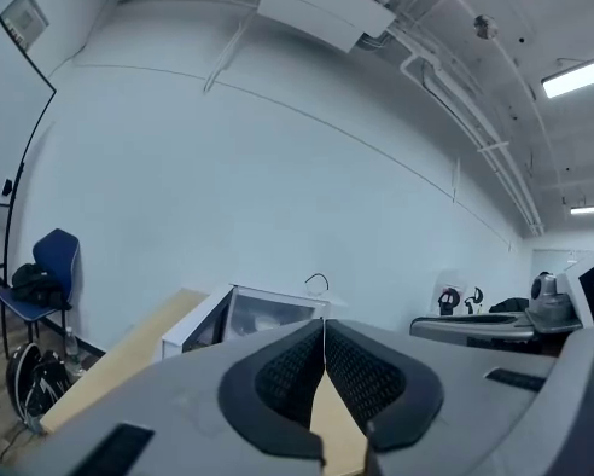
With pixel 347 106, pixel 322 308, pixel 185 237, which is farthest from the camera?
pixel 347 106

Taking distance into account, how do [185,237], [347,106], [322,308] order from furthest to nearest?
[347,106] → [185,237] → [322,308]

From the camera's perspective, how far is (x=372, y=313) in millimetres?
1295

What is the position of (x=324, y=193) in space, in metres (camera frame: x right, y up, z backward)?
(0.178, 0.294, -1.178)

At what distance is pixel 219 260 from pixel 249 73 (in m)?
1.30

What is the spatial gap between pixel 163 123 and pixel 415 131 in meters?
2.12

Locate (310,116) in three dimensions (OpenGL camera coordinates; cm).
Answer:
(8.2, 86.5, -114.6)

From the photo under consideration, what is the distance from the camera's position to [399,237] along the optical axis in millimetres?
1353

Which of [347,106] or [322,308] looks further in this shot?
[347,106]

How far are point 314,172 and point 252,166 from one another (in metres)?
0.40

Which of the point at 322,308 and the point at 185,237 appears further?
the point at 185,237

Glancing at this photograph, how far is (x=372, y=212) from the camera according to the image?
4.200 feet

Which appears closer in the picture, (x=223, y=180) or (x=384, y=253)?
(x=223, y=180)

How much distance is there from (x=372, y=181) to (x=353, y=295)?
34.26 inches

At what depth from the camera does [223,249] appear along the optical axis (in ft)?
3.36

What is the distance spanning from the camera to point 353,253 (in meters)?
1.24

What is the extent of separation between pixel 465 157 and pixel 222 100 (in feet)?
9.03

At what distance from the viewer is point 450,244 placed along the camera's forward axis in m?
1.56

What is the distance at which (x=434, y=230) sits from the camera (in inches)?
58.24

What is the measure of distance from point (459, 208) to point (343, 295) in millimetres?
1747

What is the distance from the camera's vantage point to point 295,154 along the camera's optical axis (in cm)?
112.2

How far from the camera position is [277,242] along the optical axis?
1.10m

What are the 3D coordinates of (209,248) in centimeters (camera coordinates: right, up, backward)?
(-49.9, -6.0, -100.4)
